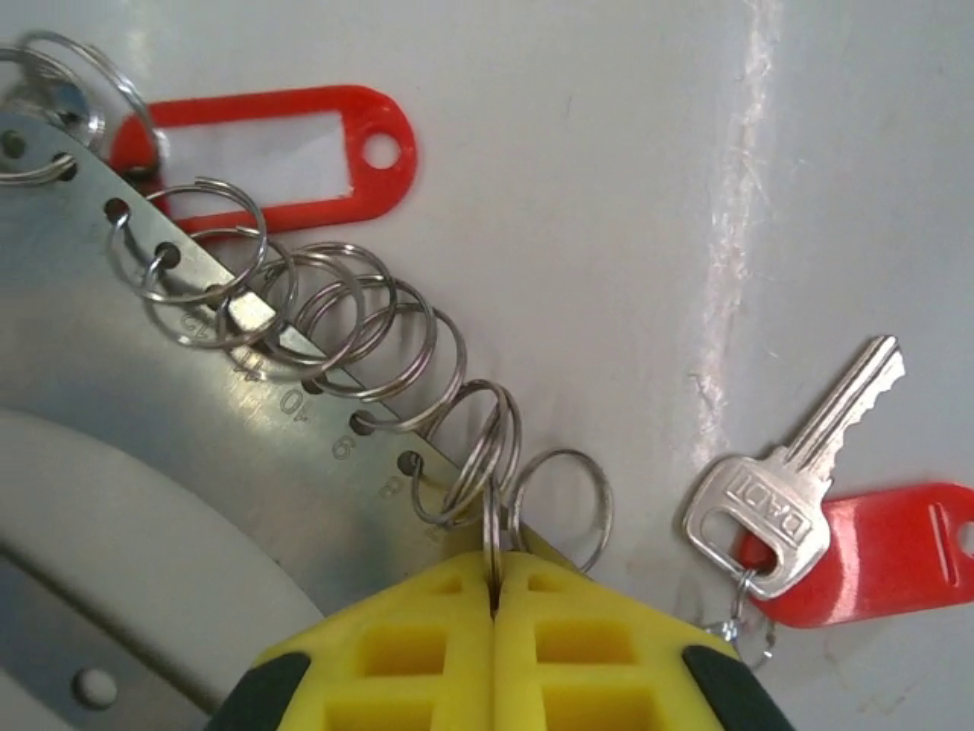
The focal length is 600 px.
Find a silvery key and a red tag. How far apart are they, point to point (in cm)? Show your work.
Silvery key: pixel (775, 503), depth ≈ 11.1 cm
Red tag: pixel (280, 145), depth ≈ 10.1 cm
Offset in the image plane ≈ 10.9 cm
Depth offset = 11.1 - 10.1 = 1.0 cm
Straight-line distance = sqrt(offset in the image plane^2 + depth offset^2) = sqrt(10.9^2 + 1.0^2) = 10.9 cm
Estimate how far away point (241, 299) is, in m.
0.100
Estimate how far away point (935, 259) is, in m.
0.109
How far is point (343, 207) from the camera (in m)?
0.102
